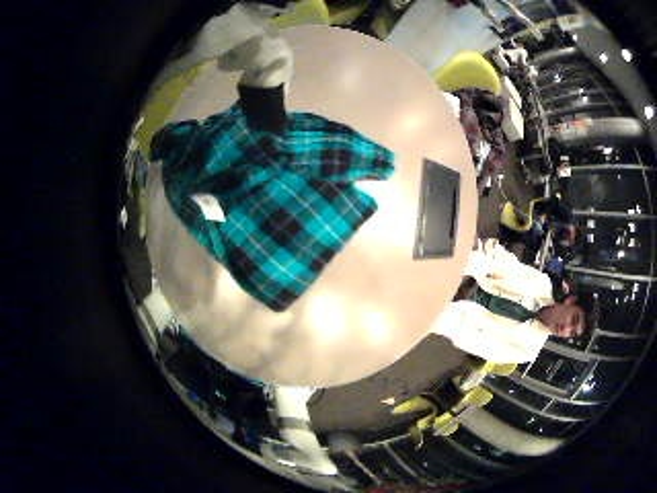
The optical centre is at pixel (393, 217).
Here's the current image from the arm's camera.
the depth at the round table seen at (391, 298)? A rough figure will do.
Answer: It's roughly 305 mm from the lens.
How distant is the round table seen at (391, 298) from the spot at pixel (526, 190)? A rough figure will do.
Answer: 3587 mm
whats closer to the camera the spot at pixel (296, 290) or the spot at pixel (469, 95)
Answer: The spot at pixel (296, 290) is closest.
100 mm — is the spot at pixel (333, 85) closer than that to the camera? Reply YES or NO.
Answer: NO.
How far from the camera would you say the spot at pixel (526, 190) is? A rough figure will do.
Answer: 2514 mm or so.
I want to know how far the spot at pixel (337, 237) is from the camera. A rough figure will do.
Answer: I'd estimate 208 mm.
